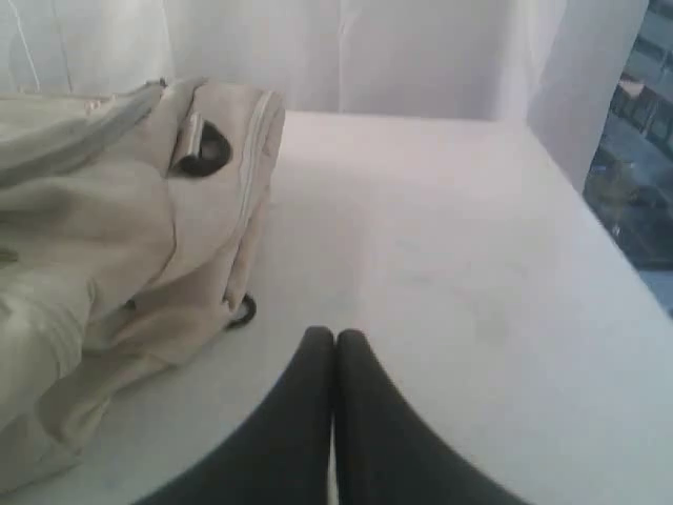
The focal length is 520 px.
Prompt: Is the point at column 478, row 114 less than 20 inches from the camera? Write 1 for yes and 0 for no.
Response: 0

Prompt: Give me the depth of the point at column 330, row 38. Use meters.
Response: 0.72 meters

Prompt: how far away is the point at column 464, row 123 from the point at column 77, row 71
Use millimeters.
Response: 570 millimeters

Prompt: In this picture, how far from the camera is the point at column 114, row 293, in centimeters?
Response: 25 centimeters

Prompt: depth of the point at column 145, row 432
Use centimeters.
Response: 30 centimeters

